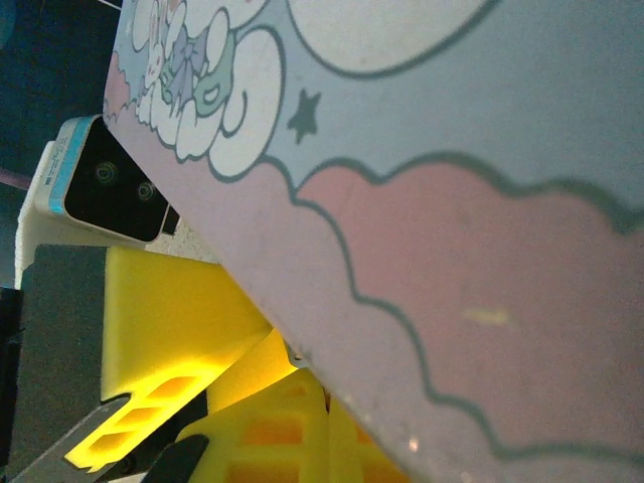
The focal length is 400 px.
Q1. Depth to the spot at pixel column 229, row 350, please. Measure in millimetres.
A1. 88

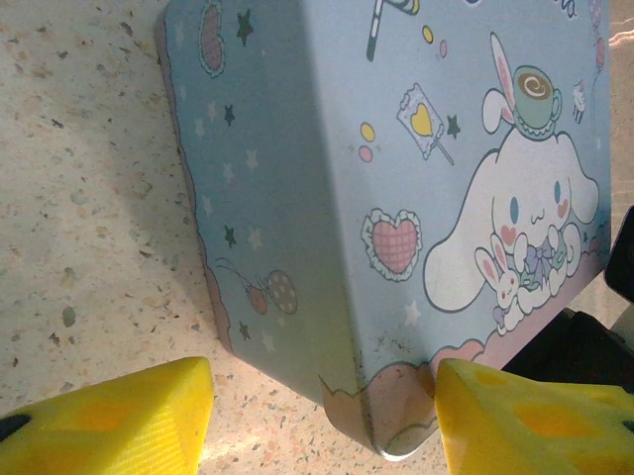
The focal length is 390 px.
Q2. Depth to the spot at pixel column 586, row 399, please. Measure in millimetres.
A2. 70

